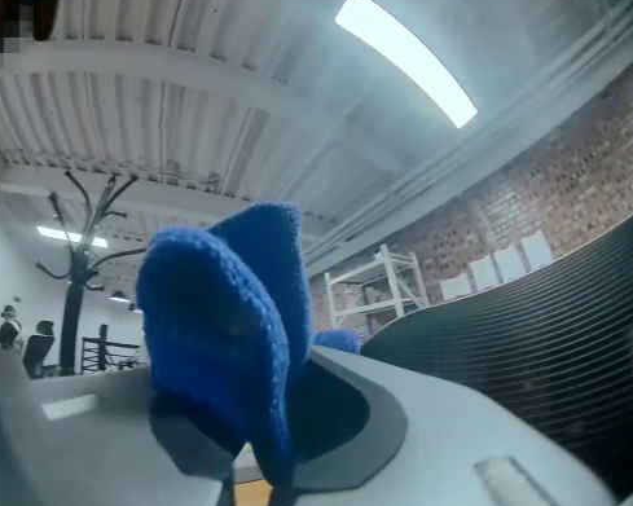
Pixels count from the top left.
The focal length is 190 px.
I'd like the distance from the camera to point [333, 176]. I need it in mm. 2409mm
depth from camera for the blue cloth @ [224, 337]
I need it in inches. 2.3in
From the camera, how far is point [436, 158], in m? 1.739m
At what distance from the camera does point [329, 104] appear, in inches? 58.9in
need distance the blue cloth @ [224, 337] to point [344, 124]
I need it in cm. 182.8cm
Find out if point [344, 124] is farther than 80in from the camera no
